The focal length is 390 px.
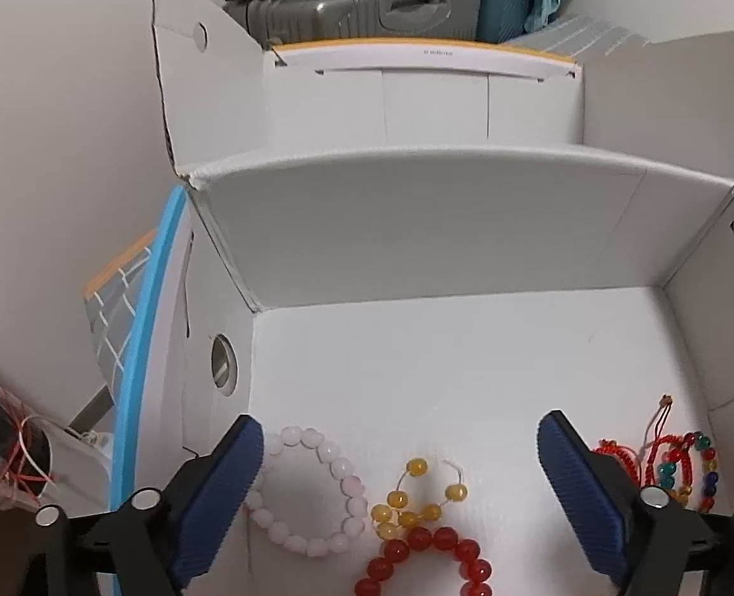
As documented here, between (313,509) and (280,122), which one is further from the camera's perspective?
(280,122)

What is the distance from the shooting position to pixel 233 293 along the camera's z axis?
229mm

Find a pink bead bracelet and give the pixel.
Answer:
(307, 494)

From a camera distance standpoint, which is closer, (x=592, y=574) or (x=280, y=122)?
(x=592, y=574)

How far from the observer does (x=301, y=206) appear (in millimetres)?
187

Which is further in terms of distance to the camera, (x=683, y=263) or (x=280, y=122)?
(x=280, y=122)

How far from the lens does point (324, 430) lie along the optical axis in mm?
218

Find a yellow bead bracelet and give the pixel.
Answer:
(418,503)

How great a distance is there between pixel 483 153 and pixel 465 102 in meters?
0.241

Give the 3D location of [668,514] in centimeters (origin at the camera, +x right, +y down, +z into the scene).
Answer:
(6.0, 4.3, 5.2)

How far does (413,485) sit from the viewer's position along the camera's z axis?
19.7 cm

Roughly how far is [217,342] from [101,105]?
563mm

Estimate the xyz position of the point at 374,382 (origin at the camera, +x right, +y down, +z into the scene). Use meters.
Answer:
(0.005, 0.051, 0.232)

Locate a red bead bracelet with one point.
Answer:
(425, 582)

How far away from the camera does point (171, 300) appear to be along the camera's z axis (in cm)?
14.5

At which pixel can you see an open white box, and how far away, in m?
(434, 360), 0.238 m

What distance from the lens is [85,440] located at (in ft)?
2.097

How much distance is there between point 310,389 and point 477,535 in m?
0.131

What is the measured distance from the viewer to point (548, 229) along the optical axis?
0.208 m

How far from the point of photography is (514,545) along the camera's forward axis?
0.567 ft

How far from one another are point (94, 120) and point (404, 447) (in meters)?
0.661
